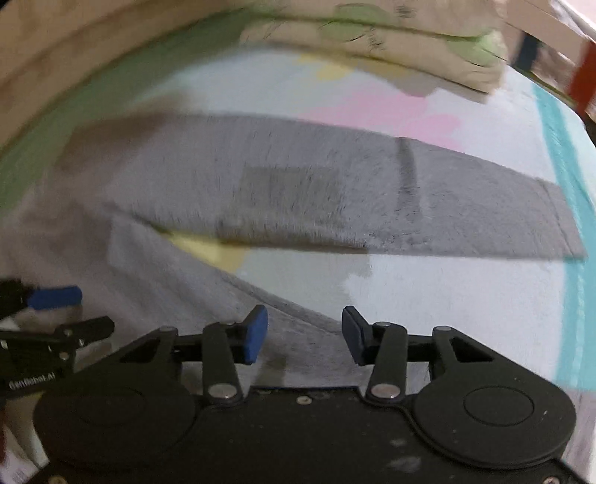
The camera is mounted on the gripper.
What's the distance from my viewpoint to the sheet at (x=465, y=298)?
approx. 7.7 inches
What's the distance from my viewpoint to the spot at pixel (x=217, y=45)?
approx. 19.6 inches
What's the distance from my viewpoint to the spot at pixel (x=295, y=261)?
approx. 8.5 inches
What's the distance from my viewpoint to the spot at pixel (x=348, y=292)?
approx. 7.9 inches
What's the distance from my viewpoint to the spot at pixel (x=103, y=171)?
approx. 11.6 inches
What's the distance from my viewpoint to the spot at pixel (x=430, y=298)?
approx. 7.8 inches
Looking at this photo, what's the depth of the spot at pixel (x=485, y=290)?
approx. 7.8 inches
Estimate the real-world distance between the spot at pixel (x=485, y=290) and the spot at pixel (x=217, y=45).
approx. 28.0 inches
